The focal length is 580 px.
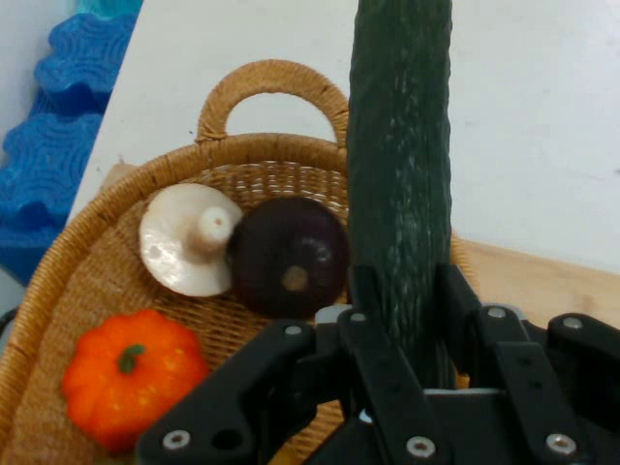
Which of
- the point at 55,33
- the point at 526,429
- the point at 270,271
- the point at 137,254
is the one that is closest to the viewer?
the point at 526,429

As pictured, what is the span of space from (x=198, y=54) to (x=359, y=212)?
0.434 m

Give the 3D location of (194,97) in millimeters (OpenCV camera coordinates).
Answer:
(-109, -126, 551)

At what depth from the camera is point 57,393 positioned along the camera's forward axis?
368 millimetres

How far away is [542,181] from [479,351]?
14.83 inches

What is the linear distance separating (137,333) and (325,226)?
13.0cm

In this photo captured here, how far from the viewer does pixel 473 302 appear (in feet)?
0.538

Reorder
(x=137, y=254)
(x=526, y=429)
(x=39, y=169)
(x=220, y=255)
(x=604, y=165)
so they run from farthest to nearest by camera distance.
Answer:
(x=39, y=169), (x=604, y=165), (x=137, y=254), (x=220, y=255), (x=526, y=429)

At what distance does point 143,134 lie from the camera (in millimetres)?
532

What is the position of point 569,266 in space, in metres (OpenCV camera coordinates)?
(0.186, 0.025, 0.426)

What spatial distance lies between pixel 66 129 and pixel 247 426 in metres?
0.568

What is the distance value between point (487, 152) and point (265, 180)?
0.657ft

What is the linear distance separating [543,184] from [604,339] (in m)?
0.366

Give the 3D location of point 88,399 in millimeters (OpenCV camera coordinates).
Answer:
(-126, 95, 336)

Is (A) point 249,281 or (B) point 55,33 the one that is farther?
(B) point 55,33

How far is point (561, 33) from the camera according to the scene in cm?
56.7

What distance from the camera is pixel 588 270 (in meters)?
0.424

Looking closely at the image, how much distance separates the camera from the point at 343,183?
1.352ft

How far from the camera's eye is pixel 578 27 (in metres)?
0.569

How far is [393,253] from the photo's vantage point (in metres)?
0.187

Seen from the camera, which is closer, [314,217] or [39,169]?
[314,217]

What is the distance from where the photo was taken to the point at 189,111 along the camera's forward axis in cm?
54.3

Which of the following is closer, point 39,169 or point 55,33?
point 39,169
